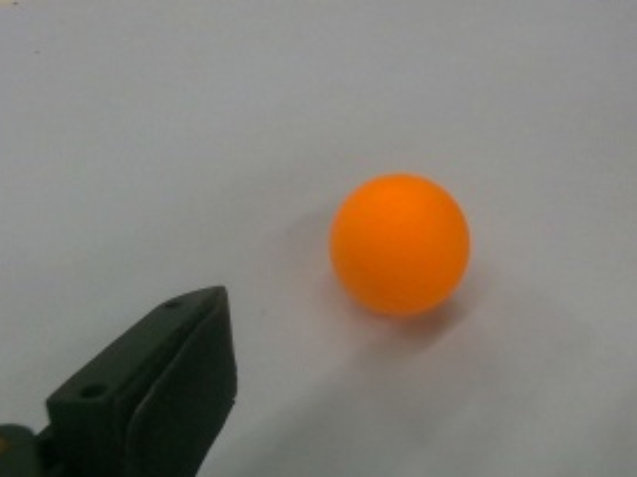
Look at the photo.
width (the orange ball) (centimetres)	4
